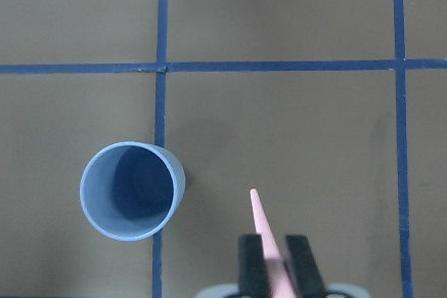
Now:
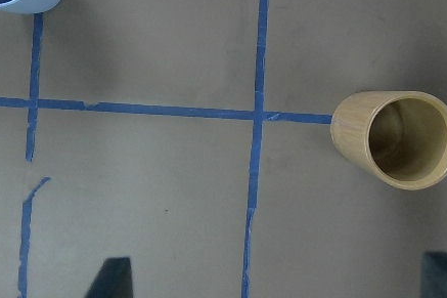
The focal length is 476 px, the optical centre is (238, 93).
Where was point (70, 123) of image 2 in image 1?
out of view
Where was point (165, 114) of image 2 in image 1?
out of view
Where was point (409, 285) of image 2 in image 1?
out of view
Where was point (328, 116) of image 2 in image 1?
out of view
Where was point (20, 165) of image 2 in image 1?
out of view
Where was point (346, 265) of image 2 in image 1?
out of view
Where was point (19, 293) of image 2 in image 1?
out of view
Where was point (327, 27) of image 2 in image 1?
out of view
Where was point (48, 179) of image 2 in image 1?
out of view
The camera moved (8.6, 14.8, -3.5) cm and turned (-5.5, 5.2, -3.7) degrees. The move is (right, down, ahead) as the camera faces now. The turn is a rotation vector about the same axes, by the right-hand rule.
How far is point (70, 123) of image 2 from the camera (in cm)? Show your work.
In image 1: out of view, so can't triangulate
Depth by eye ≈ 52.0 cm
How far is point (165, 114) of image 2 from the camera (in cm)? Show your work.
In image 1: out of view, so can't triangulate
Depth by eye ≈ 52.2 cm
